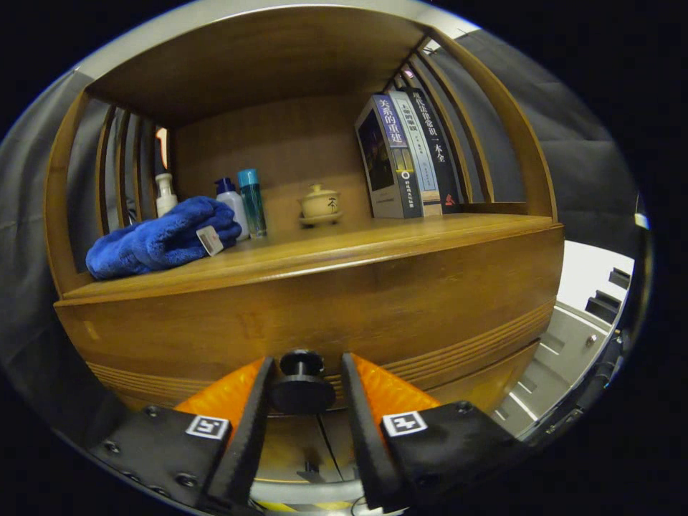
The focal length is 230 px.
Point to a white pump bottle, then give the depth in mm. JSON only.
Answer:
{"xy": [165, 193], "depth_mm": 352}

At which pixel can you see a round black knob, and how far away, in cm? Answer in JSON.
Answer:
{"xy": [302, 383], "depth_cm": 11.1}

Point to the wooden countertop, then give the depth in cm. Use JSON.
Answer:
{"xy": [388, 240], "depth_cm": 16.1}

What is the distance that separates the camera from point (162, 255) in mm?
166

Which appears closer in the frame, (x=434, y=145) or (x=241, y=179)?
(x=434, y=145)

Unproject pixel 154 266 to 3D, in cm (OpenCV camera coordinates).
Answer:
(-18.1, 0.8, 17.2)

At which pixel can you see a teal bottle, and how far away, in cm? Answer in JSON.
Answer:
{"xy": [252, 202], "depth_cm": 40.6}

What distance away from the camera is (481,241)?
161mm

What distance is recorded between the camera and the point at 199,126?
41.8cm

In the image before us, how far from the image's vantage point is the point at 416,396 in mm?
89

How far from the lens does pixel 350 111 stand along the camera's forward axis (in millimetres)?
471

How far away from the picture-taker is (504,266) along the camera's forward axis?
16.8 centimetres

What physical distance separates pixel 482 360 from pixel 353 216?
428 millimetres

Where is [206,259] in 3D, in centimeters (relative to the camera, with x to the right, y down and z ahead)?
(-13.8, 0.1, 20.8)

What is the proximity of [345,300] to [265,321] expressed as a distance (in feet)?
0.183

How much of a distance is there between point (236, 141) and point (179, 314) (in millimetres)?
497

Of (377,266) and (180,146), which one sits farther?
(180,146)

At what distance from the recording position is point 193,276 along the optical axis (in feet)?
0.457

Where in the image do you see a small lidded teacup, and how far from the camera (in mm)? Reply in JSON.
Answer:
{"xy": [320, 203], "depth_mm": 414}

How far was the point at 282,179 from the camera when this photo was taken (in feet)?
1.595

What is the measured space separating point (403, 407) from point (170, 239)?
240 mm

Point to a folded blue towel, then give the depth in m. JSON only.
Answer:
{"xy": [158, 240], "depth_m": 0.162}

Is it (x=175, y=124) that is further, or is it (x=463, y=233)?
(x=175, y=124)
